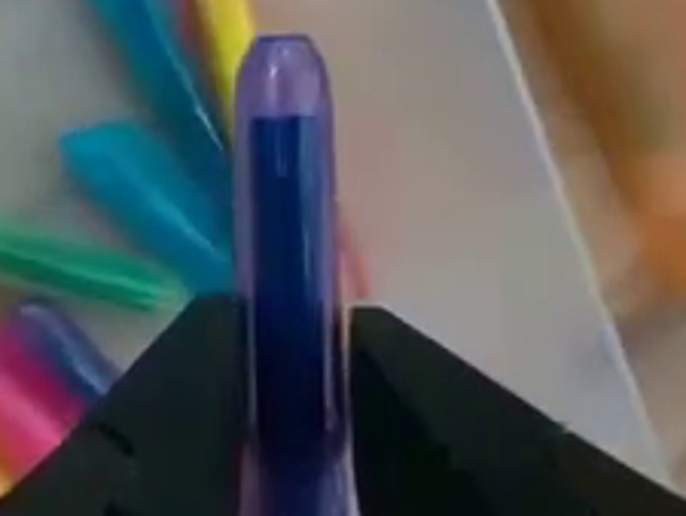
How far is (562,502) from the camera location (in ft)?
0.226

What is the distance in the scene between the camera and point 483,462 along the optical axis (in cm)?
7.4

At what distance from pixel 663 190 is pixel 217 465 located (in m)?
0.204

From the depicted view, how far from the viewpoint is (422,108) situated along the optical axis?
0.747ft

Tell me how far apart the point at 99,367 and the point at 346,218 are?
64mm

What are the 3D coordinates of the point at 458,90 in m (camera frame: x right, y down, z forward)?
(0.026, -0.039, 0.233)

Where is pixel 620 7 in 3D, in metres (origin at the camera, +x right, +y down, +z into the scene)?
(0.063, -0.057, 0.231)

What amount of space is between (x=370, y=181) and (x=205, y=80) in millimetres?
49

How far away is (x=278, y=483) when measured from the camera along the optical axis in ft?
0.332

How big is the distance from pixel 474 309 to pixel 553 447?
0.166m

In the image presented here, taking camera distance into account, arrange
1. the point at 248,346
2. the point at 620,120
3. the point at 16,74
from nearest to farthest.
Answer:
the point at 248,346, the point at 16,74, the point at 620,120

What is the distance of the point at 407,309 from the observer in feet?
0.756

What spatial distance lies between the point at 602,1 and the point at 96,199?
0.410ft

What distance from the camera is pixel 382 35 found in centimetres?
22.0

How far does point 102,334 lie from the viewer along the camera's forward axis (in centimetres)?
19.1

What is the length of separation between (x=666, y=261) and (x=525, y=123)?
5.6cm

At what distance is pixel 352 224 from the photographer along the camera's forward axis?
0.724 ft

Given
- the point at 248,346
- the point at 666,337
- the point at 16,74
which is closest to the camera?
the point at 248,346

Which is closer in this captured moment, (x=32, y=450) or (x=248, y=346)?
(x=248, y=346)

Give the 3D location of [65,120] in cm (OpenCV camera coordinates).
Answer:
(-5.3, -2.6, 18.2)

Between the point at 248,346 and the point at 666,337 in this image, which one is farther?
the point at 666,337

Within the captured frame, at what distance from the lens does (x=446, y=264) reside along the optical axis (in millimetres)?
236
